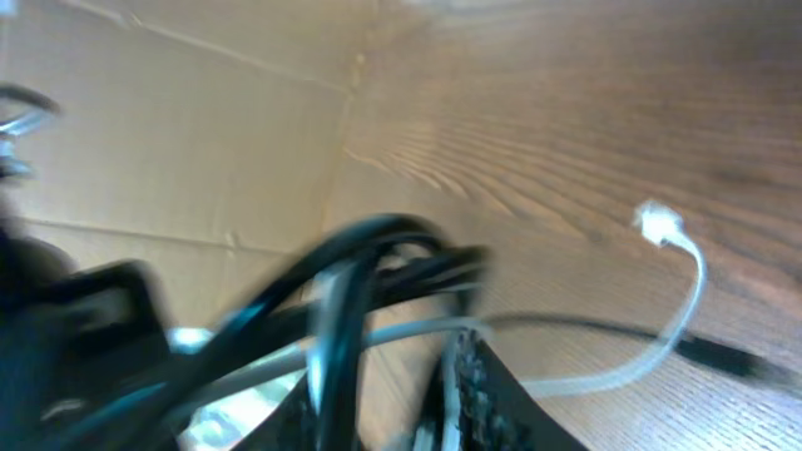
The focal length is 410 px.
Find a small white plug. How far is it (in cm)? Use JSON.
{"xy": [658, 221], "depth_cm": 26.6}
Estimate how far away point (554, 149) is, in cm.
35.5
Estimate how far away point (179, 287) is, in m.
0.857
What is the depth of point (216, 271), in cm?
87.8
